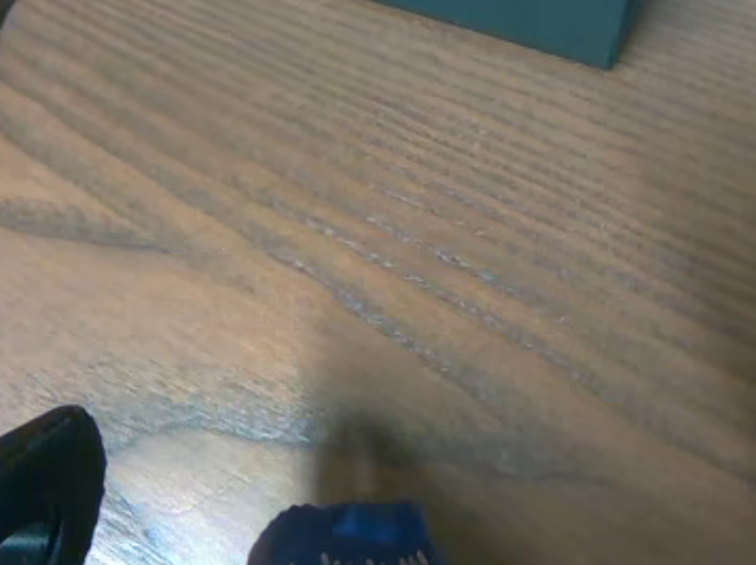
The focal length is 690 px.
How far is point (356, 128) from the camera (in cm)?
18.4
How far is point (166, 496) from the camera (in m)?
0.143
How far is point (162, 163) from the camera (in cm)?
18.2
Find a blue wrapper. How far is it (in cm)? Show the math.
Pixel: (350, 553)
Opposite edges: (255, 544), (433, 544)
Size in the image = 433 − 255 = 178 px
Real size ≈ 3.1 cm
Distance from the camera = focal length × real size / size in the image = 690 × 3.1 / 178 = 12.0 cm
